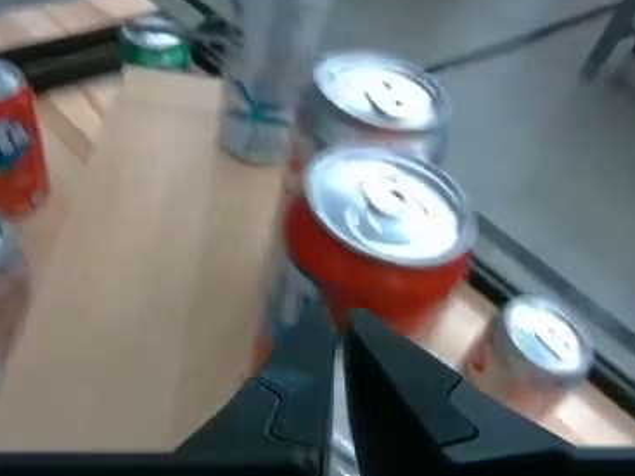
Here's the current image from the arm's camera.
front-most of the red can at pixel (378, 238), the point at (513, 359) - the red can at pixel (378, 238)
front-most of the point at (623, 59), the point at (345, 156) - the point at (345, 156)
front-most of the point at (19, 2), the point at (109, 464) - the point at (109, 464)
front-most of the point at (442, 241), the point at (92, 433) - the point at (442, 241)
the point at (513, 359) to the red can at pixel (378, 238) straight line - 213 mm
